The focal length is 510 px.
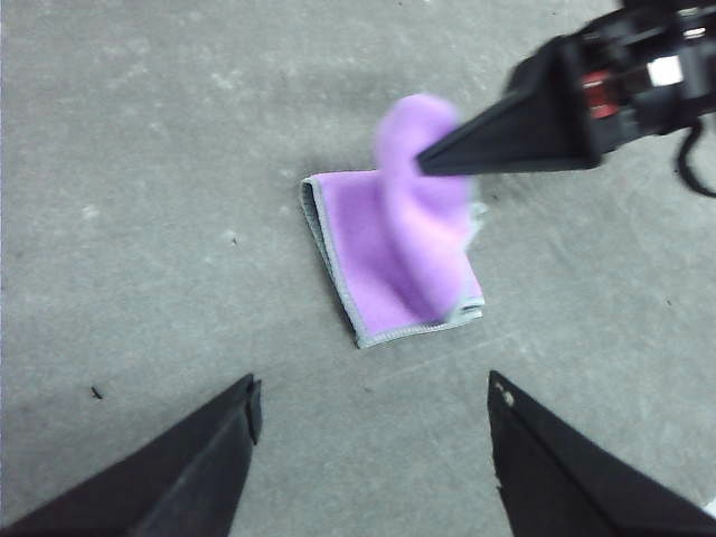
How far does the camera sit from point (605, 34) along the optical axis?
0.728ft

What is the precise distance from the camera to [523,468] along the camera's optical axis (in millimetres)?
102

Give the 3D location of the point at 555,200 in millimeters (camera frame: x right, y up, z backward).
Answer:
(160, 58, -445)

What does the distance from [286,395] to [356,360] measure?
1.84 inches

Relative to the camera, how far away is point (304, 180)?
345 mm

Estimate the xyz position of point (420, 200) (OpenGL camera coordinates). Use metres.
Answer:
(0.026, 0.037, -0.280)

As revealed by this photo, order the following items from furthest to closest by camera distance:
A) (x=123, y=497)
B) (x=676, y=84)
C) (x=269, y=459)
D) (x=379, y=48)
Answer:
(x=379, y=48), (x=269, y=459), (x=676, y=84), (x=123, y=497)

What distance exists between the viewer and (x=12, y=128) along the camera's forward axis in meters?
0.305

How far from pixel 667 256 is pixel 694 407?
14.3 centimetres

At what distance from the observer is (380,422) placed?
0.290m

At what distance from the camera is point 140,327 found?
27.1cm

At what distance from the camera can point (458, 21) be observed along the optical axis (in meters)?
0.541

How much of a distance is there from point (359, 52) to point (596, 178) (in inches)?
9.87

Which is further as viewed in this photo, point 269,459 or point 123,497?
point 269,459

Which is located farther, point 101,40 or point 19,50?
point 101,40

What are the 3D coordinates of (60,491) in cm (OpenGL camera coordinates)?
(-13.7, -9.9, -22.4)

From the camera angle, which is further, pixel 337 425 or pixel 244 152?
pixel 244 152

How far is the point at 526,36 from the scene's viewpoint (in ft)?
1.889

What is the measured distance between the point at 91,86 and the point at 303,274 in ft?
0.624

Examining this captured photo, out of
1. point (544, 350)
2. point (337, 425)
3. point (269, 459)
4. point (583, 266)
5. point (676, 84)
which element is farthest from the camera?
point (583, 266)

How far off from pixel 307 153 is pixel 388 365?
0.167 metres

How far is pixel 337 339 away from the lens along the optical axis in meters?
0.306

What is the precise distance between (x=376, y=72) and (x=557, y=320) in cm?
26.1
